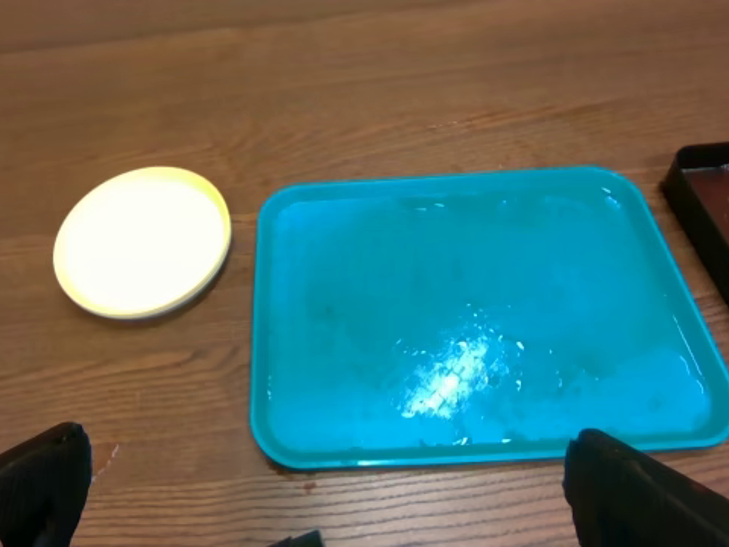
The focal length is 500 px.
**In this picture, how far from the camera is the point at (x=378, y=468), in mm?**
408 millimetres, roughly.

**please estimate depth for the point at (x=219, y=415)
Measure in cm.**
Roughly 43.0 centimetres.

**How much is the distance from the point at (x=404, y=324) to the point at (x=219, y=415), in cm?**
It comes to 19.0 centimetres.

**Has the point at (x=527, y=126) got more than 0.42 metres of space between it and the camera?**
Yes.

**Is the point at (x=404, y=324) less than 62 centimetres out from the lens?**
Yes.

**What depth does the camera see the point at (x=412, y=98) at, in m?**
The camera is 0.655 metres from the point at (x=412, y=98).

